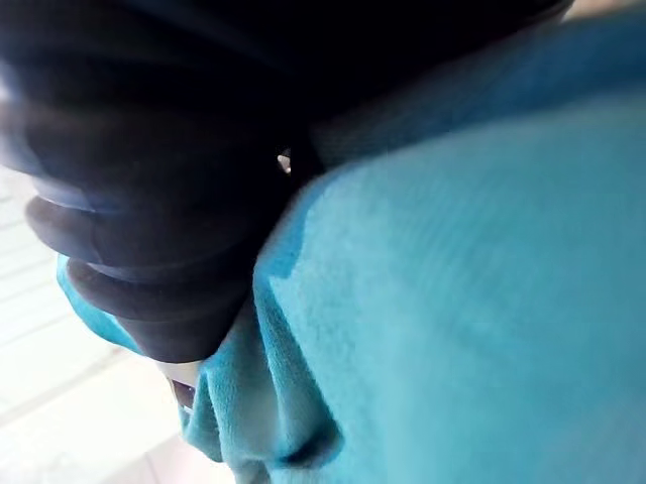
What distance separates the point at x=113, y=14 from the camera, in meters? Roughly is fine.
Around 0.03 meters.
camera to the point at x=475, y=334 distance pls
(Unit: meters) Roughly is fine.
0.04 meters.
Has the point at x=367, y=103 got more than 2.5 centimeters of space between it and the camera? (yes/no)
Yes.
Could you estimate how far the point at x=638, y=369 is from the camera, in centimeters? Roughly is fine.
Approximately 3 centimeters.
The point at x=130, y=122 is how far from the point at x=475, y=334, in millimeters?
Roughly 57 millimeters in a straight line.
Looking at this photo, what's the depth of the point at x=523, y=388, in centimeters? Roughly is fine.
About 5 centimeters.
